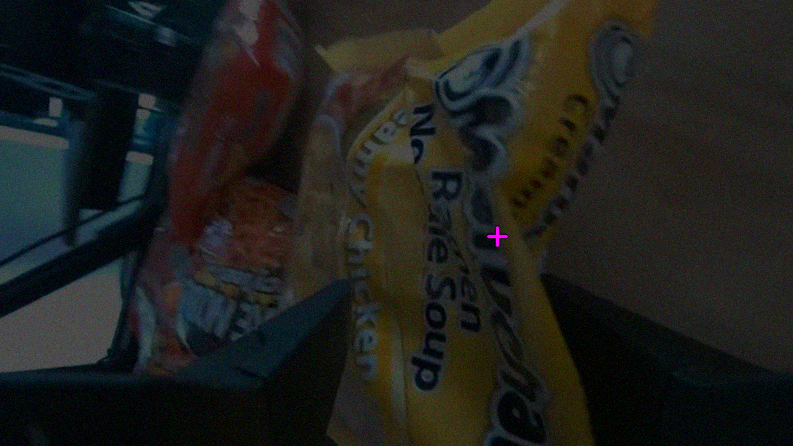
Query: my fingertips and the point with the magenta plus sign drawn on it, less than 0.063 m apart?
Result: Yes
